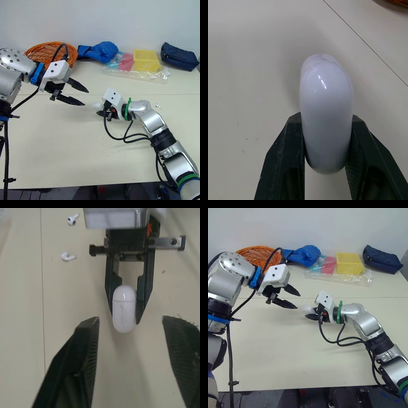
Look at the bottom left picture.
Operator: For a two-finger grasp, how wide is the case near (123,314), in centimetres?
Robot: Maybe 2.2 cm.
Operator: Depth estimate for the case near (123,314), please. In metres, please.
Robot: Its depth is about 0.150 m.
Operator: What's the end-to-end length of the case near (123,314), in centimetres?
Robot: Around 4.5 cm, longest side.
